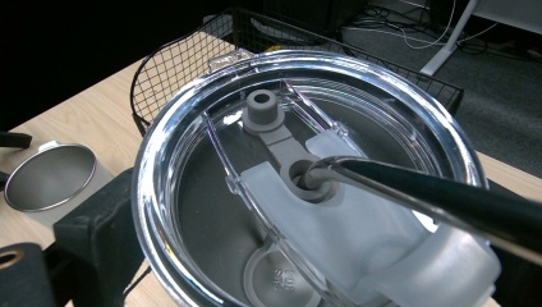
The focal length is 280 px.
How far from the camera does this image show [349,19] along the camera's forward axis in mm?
1855

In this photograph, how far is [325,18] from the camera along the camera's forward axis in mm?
1636

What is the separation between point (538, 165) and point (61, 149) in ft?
5.384

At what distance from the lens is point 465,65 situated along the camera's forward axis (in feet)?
5.345

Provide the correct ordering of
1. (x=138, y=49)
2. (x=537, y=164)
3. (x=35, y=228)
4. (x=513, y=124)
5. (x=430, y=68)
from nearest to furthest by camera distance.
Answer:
(x=35, y=228) < (x=138, y=49) < (x=537, y=164) < (x=513, y=124) < (x=430, y=68)

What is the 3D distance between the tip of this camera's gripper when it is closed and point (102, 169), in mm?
286

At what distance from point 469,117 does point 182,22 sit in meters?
1.436

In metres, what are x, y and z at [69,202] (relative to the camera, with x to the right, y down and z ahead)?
(-0.202, 0.050, 0.277)

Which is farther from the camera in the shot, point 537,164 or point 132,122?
point 537,164

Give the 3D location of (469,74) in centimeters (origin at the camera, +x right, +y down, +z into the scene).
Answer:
(114.1, -44.9, 157.8)

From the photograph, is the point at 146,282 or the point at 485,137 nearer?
the point at 146,282

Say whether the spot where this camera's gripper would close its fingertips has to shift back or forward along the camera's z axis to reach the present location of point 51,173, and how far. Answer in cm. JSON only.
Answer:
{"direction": "forward", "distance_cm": 21.1}

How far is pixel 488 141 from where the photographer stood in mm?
1272

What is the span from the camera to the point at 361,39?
1.787 meters

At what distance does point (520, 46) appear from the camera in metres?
1.686

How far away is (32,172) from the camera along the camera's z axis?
307 millimetres

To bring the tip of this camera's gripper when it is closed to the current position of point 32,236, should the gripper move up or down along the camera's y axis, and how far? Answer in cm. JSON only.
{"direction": "down", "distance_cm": 10.0}

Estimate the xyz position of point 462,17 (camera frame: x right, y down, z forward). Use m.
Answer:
(1.048, -0.744, 1.508)

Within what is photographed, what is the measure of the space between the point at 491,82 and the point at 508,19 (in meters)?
0.317

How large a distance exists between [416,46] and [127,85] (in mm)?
1771

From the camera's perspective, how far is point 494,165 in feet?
1.414

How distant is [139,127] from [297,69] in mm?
319

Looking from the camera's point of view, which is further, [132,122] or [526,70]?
[526,70]

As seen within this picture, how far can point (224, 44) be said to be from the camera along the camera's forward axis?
0.644m

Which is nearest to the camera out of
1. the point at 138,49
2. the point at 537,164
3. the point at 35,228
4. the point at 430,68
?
the point at 35,228

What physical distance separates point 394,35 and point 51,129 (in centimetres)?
194.8

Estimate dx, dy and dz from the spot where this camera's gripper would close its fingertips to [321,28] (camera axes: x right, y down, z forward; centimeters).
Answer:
(30.2, -76.6, 157.8)
